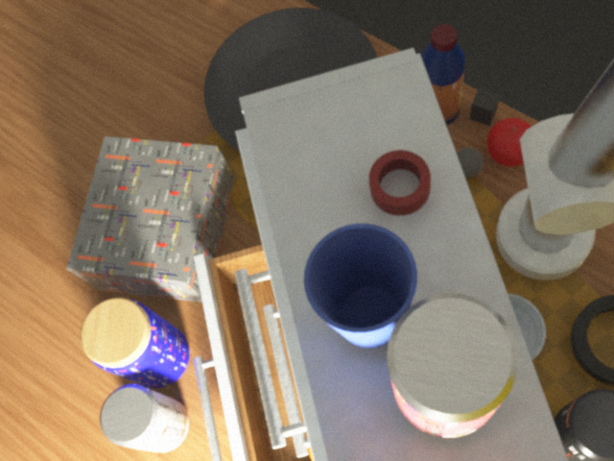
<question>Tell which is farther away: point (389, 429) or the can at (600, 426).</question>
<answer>the can at (600, 426)</answer>
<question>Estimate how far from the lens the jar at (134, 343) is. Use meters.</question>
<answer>about 0.789m</answer>
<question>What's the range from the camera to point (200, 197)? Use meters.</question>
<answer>about 0.900m</answer>
